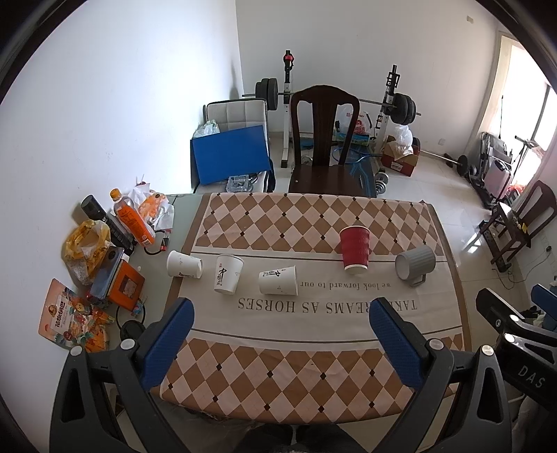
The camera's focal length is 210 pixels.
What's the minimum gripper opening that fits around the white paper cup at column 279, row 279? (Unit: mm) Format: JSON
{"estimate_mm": 61}
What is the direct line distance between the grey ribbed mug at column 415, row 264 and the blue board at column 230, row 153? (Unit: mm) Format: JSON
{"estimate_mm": 1112}
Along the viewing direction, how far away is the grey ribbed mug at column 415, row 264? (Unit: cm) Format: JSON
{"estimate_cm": 48.3}
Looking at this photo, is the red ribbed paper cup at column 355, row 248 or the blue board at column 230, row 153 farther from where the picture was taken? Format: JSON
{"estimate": "blue board"}
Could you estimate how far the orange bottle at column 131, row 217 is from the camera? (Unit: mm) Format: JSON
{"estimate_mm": 516}
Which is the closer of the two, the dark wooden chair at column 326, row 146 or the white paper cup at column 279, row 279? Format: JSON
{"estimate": "white paper cup"}
